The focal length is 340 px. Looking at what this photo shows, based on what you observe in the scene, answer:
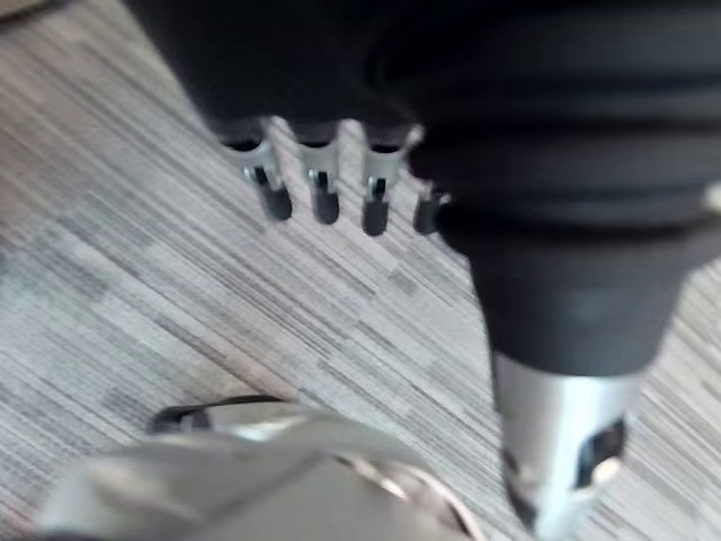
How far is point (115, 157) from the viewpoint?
53.8 centimetres

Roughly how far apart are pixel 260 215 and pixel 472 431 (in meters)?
0.546

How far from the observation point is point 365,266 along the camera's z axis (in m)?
0.628

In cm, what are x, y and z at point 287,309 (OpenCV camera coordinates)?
(-13.8, 4.7, 57.7)

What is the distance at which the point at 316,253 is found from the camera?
607 millimetres

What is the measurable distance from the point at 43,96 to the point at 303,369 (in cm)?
58.9

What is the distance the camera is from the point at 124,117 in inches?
21.63

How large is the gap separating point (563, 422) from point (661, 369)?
0.969 m

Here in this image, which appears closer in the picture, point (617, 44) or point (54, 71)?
point (617, 44)

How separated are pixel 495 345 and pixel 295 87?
0.242 feet

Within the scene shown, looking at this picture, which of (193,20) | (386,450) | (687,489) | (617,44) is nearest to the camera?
(617,44)

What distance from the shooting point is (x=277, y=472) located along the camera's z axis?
0.176 metres

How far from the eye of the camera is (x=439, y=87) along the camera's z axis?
0.052 meters

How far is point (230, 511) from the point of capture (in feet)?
0.472

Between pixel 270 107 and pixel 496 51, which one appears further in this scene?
pixel 270 107

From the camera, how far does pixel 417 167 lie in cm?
6.1

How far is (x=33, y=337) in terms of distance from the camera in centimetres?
47.2

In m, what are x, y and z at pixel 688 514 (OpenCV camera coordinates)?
(0.698, 0.506, 0.723)

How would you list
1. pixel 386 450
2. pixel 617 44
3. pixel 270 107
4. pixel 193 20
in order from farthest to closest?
pixel 386 450 > pixel 270 107 > pixel 193 20 > pixel 617 44

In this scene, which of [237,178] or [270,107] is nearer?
[270,107]

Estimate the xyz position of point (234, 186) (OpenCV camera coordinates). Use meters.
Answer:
(-0.231, -0.164, 0.585)

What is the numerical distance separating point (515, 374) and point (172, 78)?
734 mm

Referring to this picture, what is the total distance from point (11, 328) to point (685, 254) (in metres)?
0.685
